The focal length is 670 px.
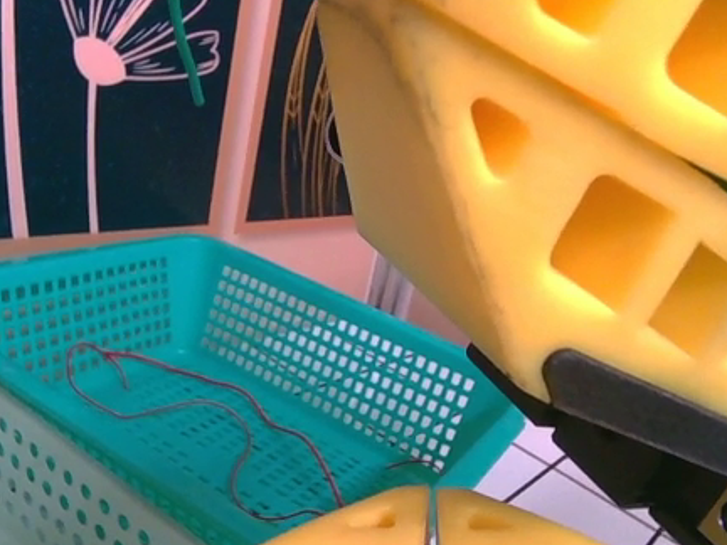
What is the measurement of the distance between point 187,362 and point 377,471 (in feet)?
0.669

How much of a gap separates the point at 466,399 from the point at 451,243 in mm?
450

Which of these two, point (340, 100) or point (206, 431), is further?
point (206, 431)

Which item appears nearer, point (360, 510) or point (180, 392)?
point (360, 510)

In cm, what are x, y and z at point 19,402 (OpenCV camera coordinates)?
(-18.1, 6.9, 36.6)

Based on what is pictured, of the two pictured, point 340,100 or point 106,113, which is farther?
point 106,113

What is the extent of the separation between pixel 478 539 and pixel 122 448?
28.6cm

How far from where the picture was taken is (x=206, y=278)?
24.02 inches

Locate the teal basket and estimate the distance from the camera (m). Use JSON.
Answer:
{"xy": [310, 359], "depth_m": 0.562}

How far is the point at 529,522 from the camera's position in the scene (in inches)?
3.07

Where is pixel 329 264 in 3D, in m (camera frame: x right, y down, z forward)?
(-0.038, -0.009, 0.778)

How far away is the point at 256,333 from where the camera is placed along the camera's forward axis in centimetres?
58.9

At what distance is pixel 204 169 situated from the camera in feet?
1.993

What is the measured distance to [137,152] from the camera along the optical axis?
0.555m

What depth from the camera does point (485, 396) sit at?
48.1cm

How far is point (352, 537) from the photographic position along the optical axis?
0.076 meters

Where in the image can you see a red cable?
(243, 449)

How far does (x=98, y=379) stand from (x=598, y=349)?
541mm

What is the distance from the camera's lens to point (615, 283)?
0.061 metres
